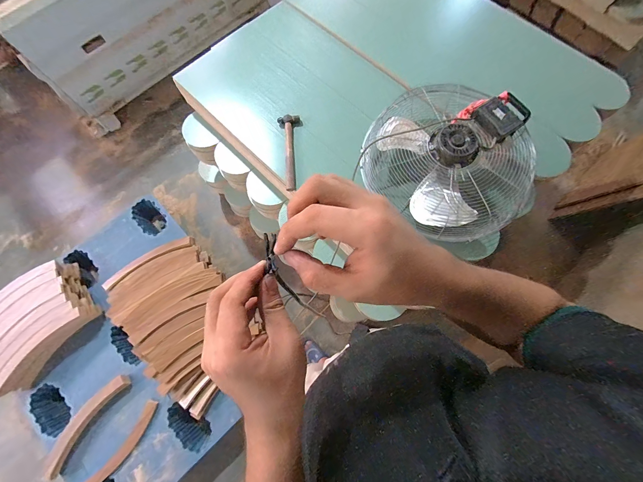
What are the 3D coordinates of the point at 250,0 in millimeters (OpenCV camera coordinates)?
(-422, -1427, 1673)

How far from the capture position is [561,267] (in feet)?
4.318

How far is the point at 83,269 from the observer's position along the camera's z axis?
4.728 ft

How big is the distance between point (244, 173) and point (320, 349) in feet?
3.014

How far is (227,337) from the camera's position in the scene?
22.8 centimetres

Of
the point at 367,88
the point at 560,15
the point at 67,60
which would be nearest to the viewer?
the point at 367,88

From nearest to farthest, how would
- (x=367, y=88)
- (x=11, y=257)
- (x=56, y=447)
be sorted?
(x=367, y=88)
(x=56, y=447)
(x=11, y=257)

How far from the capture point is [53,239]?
5.497 feet

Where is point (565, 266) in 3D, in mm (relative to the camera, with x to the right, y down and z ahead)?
(1128, 117, 1303)

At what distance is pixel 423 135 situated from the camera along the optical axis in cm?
81.6

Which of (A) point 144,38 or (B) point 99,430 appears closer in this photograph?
(B) point 99,430

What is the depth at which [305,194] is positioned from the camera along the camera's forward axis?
0.231 metres

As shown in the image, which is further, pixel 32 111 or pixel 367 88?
pixel 32 111

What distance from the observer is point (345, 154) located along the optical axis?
96.1cm

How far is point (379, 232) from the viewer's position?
208 mm

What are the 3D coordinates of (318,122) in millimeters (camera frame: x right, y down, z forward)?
(-11, -424, 1009)

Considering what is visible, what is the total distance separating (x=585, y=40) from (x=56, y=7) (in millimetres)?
2838

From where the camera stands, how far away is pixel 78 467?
120.2 centimetres

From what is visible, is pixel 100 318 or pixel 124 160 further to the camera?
pixel 124 160

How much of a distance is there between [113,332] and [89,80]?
51.15 inches

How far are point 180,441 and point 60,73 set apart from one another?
180.1 centimetres

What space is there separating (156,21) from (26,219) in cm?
139.1

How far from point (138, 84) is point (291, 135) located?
1.294 meters
